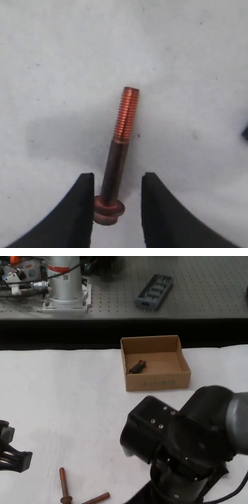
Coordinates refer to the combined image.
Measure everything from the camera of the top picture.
What's the camera depth reading for the copper-coloured bolt at (122,124)?
1: 32 centimetres 2: 14 centimetres 3: 21 centimetres
2
Range to pixel (247,127)?
1: 8 centimetres 2: 15 centimetres 3: 29 centimetres 4: 55 centimetres
2
How far is pixel (59,183) away from the copper-coloured bolt at (122,124)?
1: 6 centimetres 2: 10 centimetres
1
Out of pixel (91,217) and pixel (2,10), which one is the farther away?
1: pixel (2,10) 2: pixel (91,217)
1
What's the z-distance of pixel (23,176) from the camera?
1: 26 centimetres 2: 15 centimetres 3: 9 centimetres
2
which is deeper pixel (59,183) or pixel (78,230)
1: pixel (78,230) 2: pixel (59,183)
2
Tell me the distance between the camera and pixel (245,105).
1: 7 centimetres 2: 10 centimetres 3: 23 centimetres 4: 15 centimetres
4
Compute the norm of the vector from pixel (91,217) to pixel (2,10).
1: 11 centimetres 2: 22 centimetres
1
